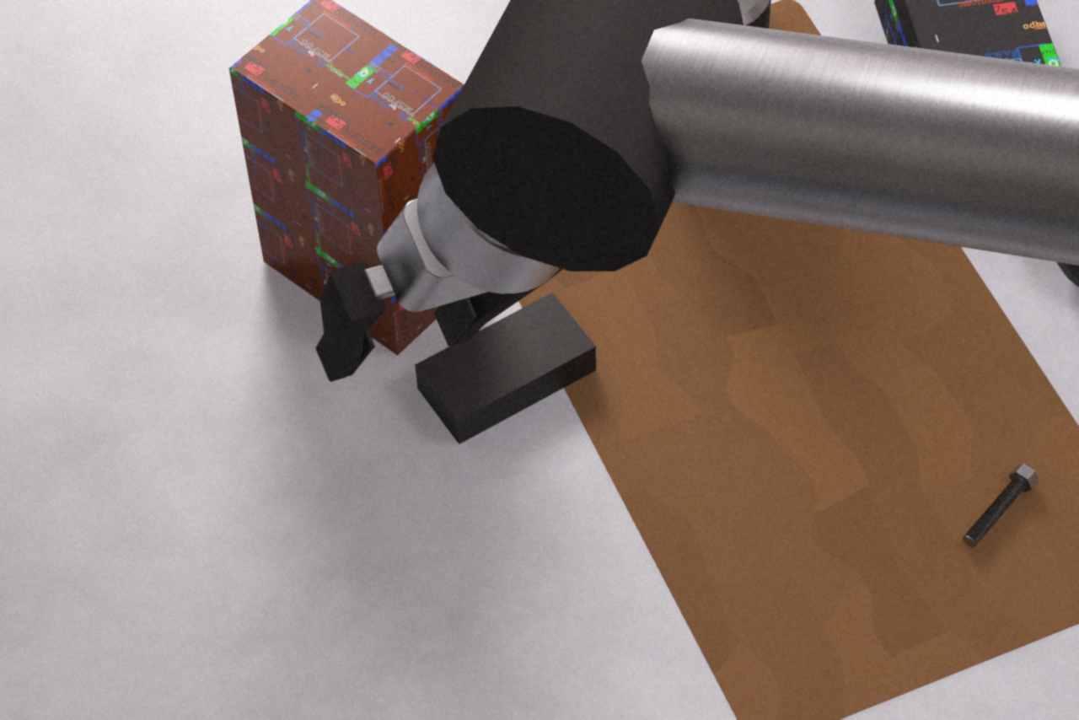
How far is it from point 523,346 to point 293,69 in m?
0.19

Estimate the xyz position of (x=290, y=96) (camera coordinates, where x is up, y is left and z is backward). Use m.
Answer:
(0.131, 0.124, -1.256)

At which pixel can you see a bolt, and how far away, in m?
(990,516), 1.285 m

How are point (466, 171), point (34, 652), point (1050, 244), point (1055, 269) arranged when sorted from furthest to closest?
point (1055, 269)
point (34, 652)
point (466, 171)
point (1050, 244)

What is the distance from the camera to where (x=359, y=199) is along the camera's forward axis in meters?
1.27

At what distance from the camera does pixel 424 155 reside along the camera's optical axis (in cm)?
126.3

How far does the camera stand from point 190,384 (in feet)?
4.44

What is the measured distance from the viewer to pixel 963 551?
128.4 cm

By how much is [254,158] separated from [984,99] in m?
0.54

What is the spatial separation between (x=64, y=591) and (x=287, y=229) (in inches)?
8.86

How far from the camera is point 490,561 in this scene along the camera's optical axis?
128.7 cm

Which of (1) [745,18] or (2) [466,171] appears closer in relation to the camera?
(2) [466,171]

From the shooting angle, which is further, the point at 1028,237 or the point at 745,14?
the point at 745,14

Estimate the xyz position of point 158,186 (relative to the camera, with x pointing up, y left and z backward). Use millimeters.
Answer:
(98, 216, -1432)

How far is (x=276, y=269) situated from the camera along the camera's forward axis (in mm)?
1394

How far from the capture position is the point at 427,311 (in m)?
1.36

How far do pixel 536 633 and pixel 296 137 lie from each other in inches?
10.86

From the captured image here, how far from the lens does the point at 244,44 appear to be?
149.3 cm
